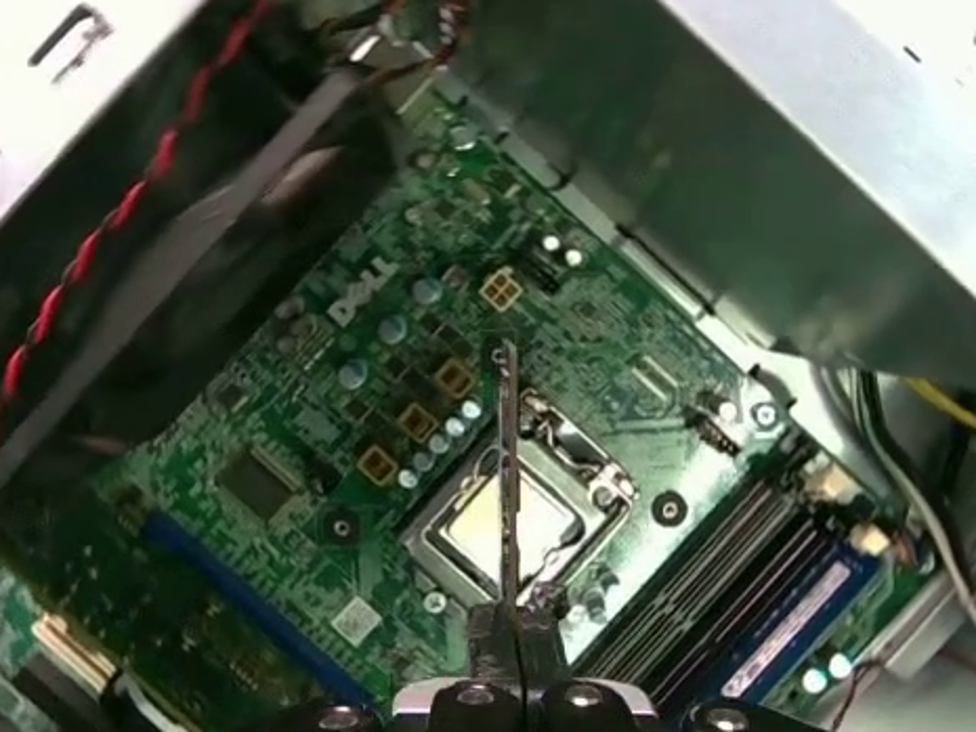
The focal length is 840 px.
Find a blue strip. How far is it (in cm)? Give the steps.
Location: (162, 531)
Opposite edges: (147, 518), (369, 705)
Size in pixels = √((369 − 147)² + (705 − 518)²) = 290 px
Real size ≈ 9.1 cm
Depth = focal length × real size / size in pixels = 840 × 9.1 / 290 = 26.4 cm
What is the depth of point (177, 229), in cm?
12.2
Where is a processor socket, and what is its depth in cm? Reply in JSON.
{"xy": [574, 502], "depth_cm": 26.4}
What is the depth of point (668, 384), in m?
0.27
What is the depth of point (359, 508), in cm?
26.8
